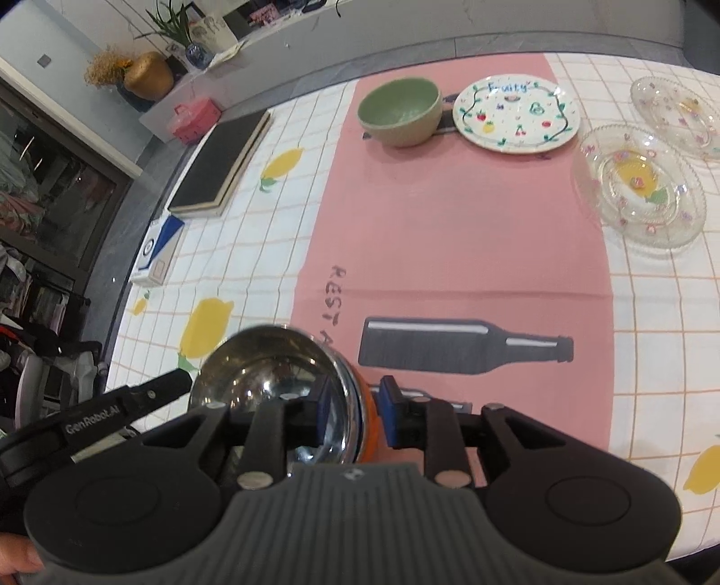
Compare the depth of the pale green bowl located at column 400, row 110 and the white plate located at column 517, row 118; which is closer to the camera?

The white plate

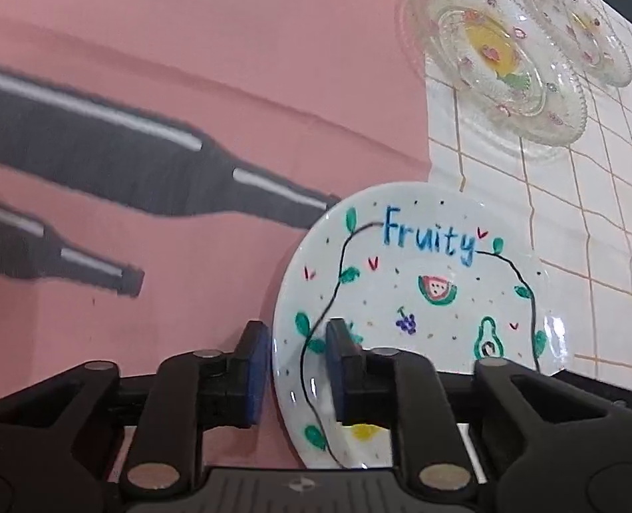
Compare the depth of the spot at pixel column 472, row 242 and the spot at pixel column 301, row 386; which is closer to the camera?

The spot at pixel column 301, row 386

